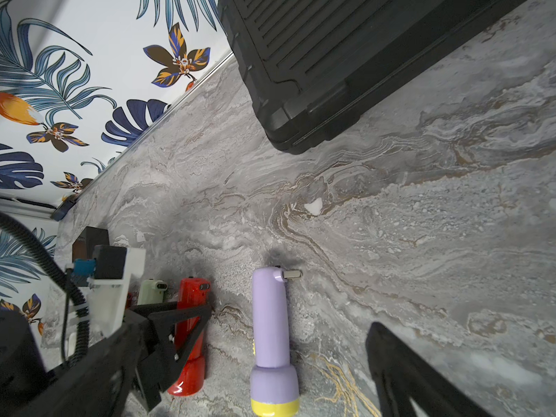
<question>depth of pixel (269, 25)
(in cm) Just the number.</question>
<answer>26.2</answer>
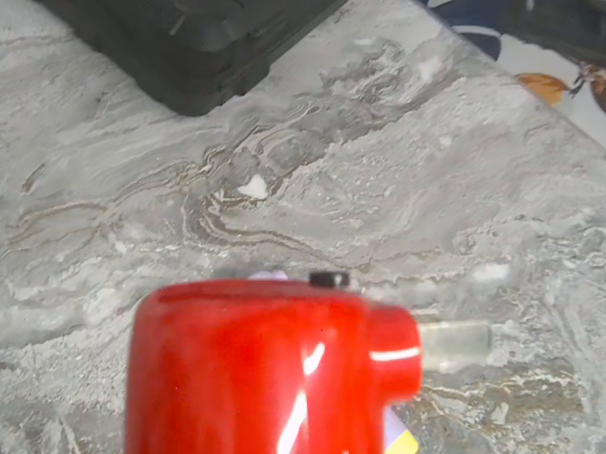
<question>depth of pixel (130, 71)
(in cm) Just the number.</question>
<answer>39.7</answer>
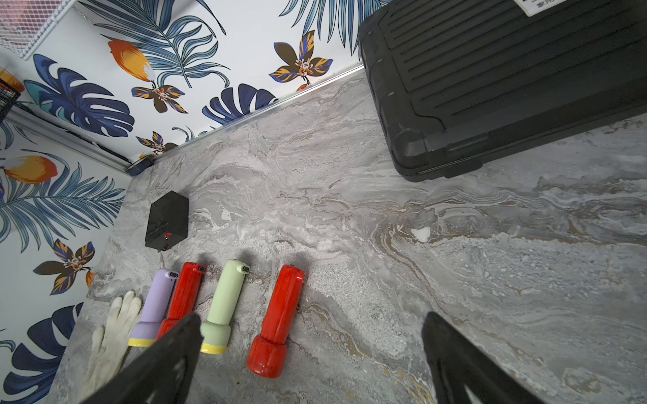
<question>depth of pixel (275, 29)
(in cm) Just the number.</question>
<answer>42.8</answer>
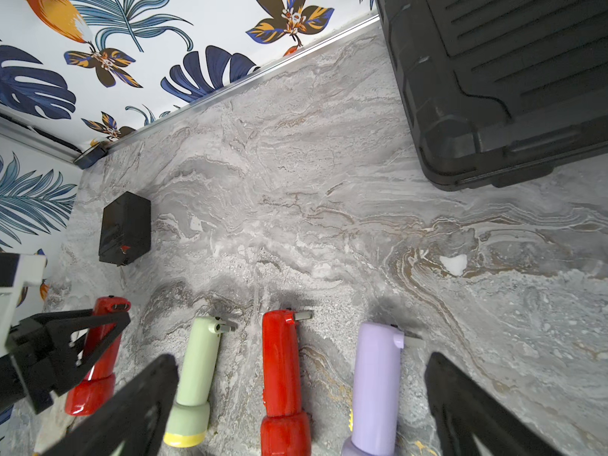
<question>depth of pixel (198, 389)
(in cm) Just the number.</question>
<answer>29.5</answer>
